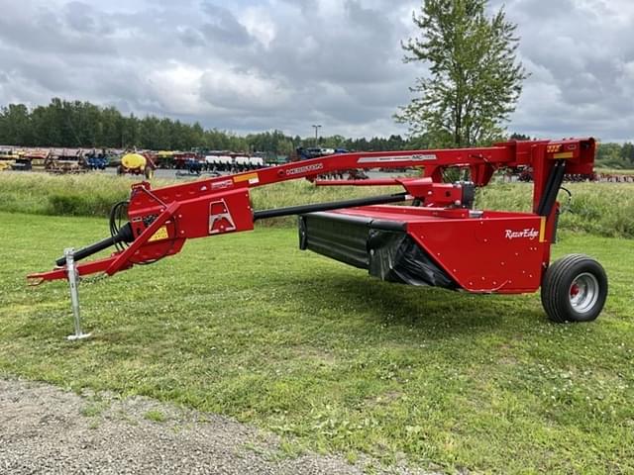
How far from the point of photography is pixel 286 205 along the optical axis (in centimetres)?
1645

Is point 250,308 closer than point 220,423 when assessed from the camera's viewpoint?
No

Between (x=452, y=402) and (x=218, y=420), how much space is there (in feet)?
4.79

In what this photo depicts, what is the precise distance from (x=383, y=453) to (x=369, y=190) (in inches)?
589

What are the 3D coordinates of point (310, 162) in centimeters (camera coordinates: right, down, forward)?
(-6, -69, 494)

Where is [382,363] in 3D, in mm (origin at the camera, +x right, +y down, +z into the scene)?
(499, 956, 4035)

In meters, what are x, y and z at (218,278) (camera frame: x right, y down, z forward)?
(-1.35, 0.56, 7.28)

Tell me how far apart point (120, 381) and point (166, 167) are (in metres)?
53.0

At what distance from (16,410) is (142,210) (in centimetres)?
188

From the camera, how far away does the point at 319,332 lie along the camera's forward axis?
4793 mm

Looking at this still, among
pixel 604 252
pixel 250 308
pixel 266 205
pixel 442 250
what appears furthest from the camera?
pixel 266 205

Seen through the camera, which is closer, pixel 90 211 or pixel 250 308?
pixel 250 308

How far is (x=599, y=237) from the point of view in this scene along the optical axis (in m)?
14.4

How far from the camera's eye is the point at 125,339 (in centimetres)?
458

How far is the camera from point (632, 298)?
6.45 m

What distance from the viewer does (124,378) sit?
3715 mm

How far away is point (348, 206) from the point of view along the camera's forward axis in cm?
528

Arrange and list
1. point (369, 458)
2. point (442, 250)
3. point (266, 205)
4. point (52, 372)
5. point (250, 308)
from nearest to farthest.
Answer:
point (369, 458) → point (52, 372) → point (442, 250) → point (250, 308) → point (266, 205)

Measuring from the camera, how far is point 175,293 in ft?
20.9

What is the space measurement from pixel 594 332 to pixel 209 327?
11.7ft

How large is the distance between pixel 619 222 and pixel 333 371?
45.9ft

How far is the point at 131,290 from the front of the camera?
21.2ft

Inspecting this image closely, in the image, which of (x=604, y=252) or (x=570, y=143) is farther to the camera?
(x=604, y=252)
